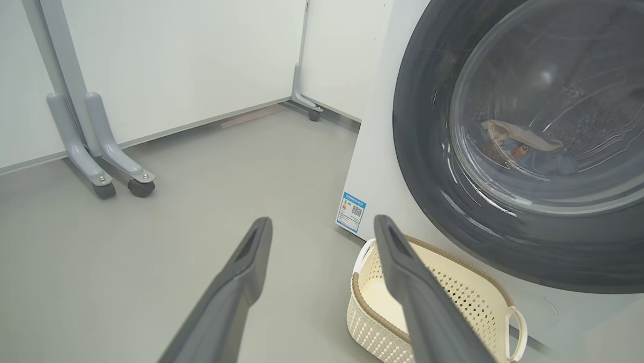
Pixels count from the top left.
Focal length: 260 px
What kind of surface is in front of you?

I'm looking at a smooth, plain grey floor.

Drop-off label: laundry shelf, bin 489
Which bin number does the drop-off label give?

The label gives bin 489.

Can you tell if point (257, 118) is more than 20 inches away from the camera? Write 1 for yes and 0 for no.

1

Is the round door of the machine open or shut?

It's shut.

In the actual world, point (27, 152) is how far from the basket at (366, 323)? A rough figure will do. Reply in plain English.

Around 33 inches, point to point.

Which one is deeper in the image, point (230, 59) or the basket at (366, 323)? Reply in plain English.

Point (230, 59) sits farther back.

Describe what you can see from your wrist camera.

On the right is a white front-loading machine with a dark ring around its round door, and a cream basket with holes in its sides sits in front of it. White panels on grey wheeled feet stand on the grey floor to the left and behind. My two gripper fingers reach in from the bottom of the view.

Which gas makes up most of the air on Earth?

Nitrogen

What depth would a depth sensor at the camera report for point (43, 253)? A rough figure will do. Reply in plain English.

Somewhere near 19 inches.

